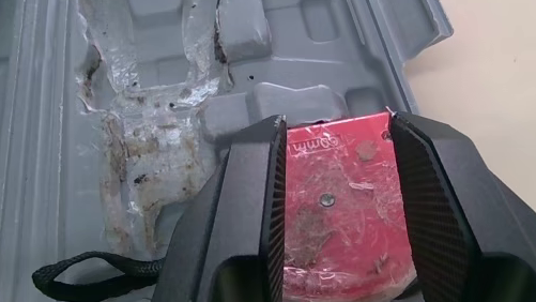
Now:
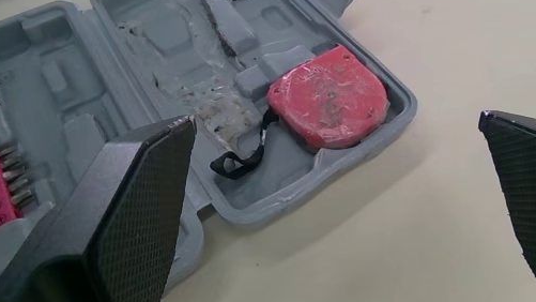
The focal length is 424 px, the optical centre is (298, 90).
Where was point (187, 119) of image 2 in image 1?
on the gripper
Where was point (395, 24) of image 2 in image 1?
[504, 88]
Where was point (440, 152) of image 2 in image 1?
out of view
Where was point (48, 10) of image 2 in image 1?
out of view
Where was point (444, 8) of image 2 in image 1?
out of view
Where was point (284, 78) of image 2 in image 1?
hidden
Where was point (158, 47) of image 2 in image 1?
[131, 8]
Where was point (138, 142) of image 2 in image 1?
on the gripper
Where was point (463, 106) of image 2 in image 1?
out of view
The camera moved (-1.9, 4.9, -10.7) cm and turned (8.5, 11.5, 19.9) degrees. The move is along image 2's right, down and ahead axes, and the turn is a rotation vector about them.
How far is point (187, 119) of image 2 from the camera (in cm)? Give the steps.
In image 1: it moves with the camera, so can't triangulate
Depth by eye ≈ 10.0 cm
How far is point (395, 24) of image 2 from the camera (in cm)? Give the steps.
In image 1: (504, 88)
Lens distortion: small
With the camera's turn undone = (504, 88) rotated by (-8.5, -11.5, -19.9) degrees = (407, 97)
Shift in y = 97 − 24 = 73 px
Pixels from centre = 97 − 90 = 7 px
Depth = (focal length × move down − pixels from centre × move ahead) / shift = (424 × 4.9 − 7 × (-10.7)) / 73 = (2077.6 − (-74.9)) / 73 = 2152.5 / 73 = 29.5 cm
